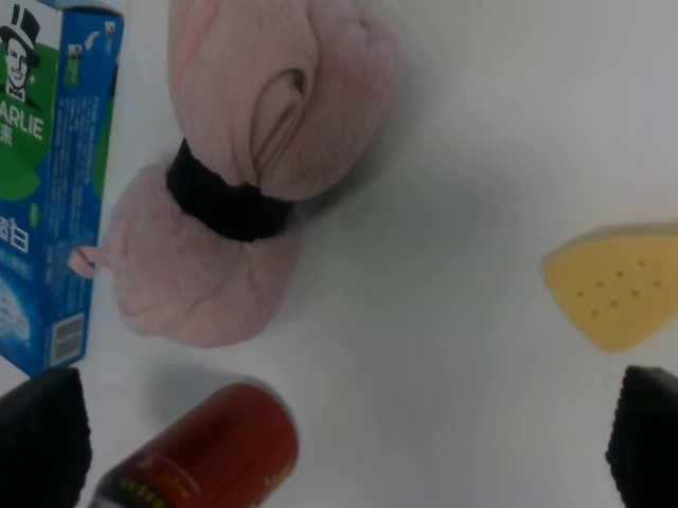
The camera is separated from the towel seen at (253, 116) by 24.4 cm.
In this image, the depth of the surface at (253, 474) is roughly 34.4 cm.
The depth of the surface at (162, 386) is 43.2 cm.
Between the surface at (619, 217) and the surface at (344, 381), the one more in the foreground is the surface at (619, 217).
